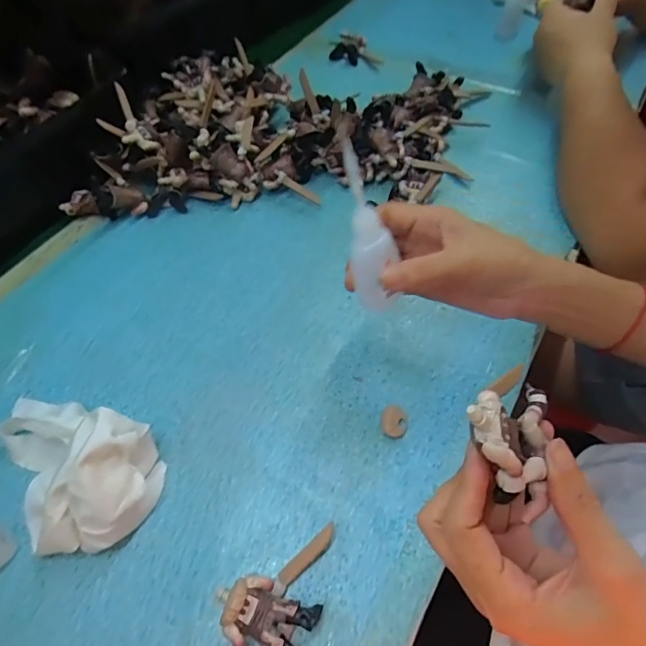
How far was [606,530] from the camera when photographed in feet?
0.632

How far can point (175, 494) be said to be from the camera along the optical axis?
322 mm

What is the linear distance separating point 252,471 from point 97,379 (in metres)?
0.148

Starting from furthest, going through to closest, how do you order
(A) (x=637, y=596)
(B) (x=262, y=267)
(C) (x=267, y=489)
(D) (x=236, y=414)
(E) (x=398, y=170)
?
(E) (x=398, y=170)
(B) (x=262, y=267)
(D) (x=236, y=414)
(C) (x=267, y=489)
(A) (x=637, y=596)

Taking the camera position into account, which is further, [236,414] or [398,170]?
[398,170]

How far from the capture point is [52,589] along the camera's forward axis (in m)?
0.291

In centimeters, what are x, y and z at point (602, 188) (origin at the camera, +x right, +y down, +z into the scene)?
(23.9, -11.5, 40.4)

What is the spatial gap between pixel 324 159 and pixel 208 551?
0.366 metres

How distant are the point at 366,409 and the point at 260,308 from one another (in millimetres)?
128

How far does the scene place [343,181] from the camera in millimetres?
488

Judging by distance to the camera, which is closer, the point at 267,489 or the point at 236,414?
the point at 267,489

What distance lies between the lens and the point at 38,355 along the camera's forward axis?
38.1 centimetres

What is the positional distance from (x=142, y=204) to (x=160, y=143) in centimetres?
6.2

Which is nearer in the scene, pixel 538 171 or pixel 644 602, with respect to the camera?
pixel 644 602

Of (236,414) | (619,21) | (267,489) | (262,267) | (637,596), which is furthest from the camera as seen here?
(619,21)

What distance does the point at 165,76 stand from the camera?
563 millimetres

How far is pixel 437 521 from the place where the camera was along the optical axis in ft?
0.730

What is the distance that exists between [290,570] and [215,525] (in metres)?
0.058

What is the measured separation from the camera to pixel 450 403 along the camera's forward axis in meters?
0.353

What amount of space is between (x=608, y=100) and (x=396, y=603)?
0.479 metres

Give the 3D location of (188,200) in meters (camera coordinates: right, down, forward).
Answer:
(-0.135, -0.123, 0.473)

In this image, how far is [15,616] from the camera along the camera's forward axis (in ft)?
0.927

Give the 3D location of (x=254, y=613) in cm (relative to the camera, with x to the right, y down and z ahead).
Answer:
(-3.9, 16.3, 26.6)
